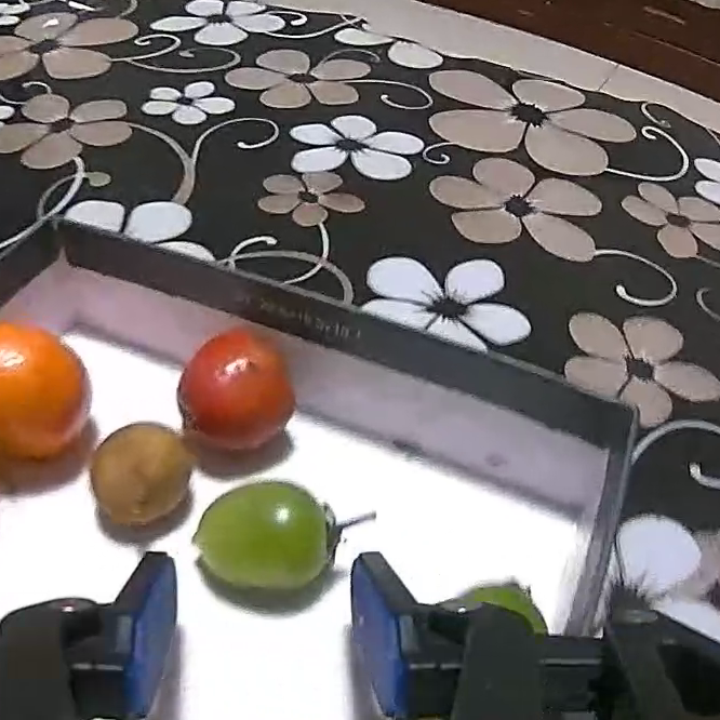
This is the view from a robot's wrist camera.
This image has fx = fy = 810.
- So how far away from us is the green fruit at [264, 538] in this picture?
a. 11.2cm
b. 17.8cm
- b. 17.8cm
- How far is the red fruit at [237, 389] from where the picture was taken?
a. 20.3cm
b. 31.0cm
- a. 20.3cm
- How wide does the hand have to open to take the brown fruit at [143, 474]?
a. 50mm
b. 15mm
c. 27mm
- c. 27mm
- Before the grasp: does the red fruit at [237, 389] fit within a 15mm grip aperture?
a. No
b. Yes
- a. No
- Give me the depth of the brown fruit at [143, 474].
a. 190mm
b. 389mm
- a. 190mm
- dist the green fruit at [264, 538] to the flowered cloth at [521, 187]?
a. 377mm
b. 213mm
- b. 213mm
